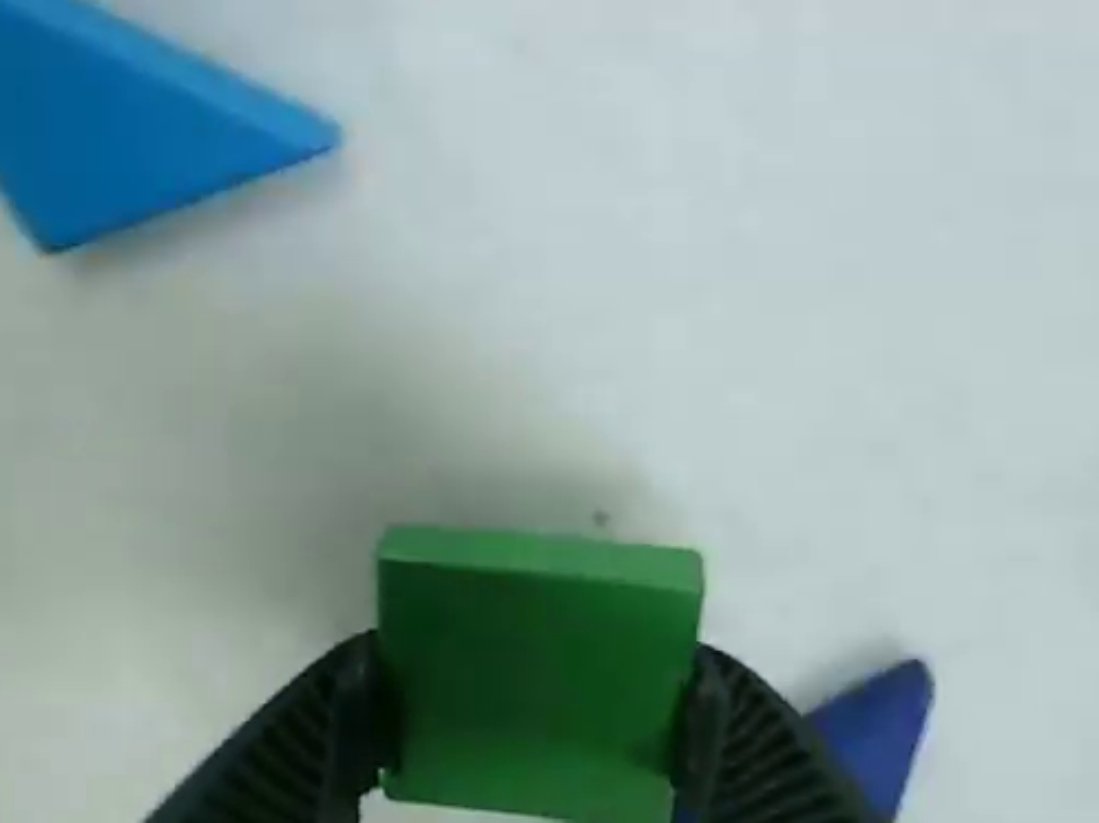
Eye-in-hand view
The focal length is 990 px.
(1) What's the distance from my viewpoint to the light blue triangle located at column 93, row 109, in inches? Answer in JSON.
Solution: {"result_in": 3.8}
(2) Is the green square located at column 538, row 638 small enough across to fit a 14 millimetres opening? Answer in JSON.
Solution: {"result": false}
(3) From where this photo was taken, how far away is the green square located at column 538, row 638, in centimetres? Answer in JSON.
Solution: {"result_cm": 11.2}
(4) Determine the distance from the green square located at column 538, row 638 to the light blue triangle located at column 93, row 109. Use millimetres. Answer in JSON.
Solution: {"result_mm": 70}
